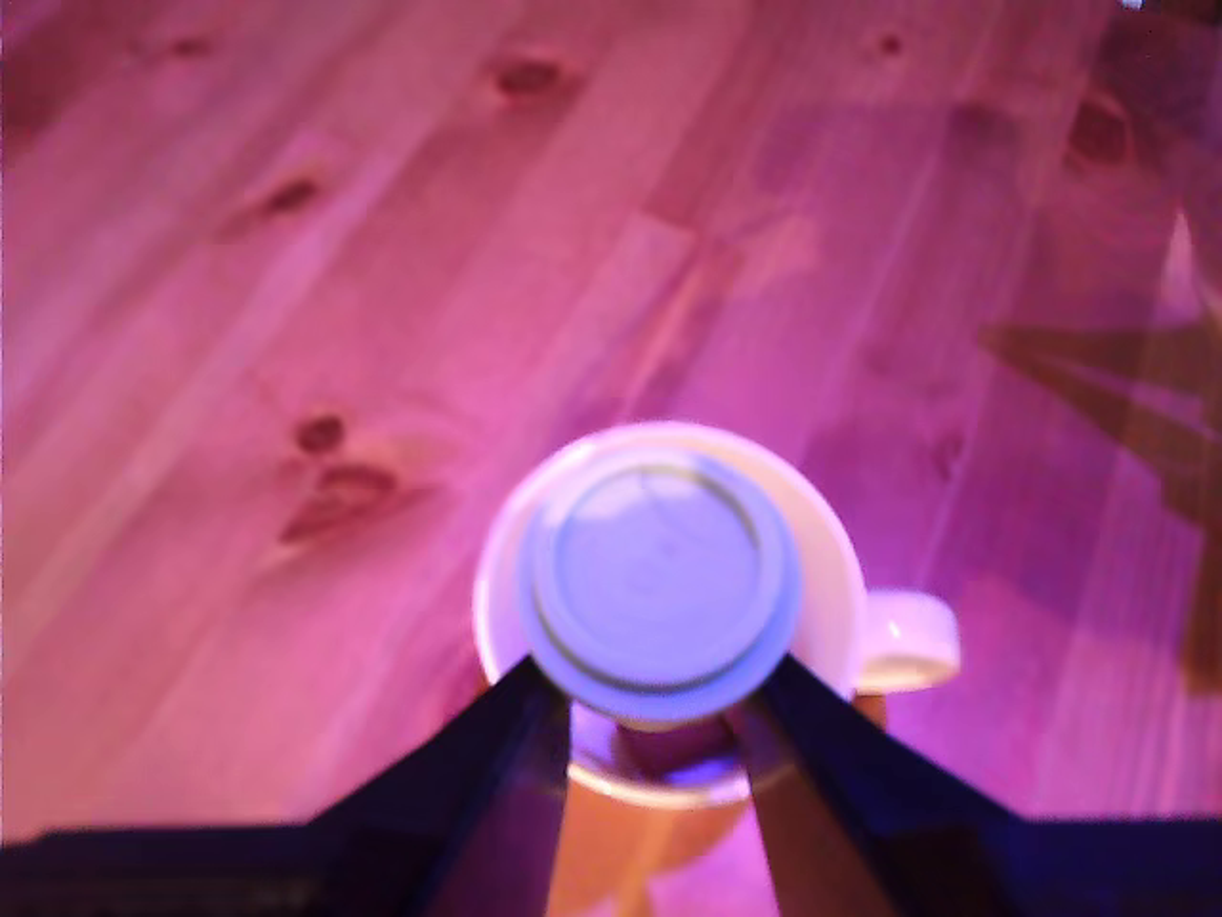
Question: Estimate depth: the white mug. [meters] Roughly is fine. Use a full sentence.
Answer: The distance from the camera to the white mug is 0.10 metres.

